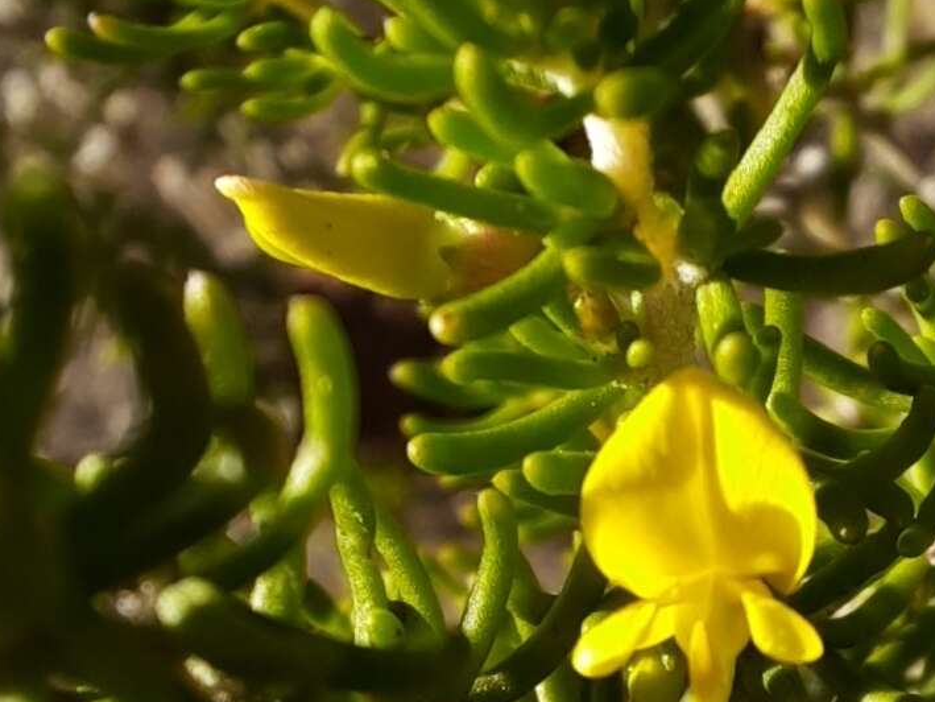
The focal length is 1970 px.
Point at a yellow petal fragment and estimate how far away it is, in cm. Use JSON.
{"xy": [698, 491], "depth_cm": 8.6}
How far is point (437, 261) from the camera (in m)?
0.095
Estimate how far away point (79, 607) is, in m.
0.067
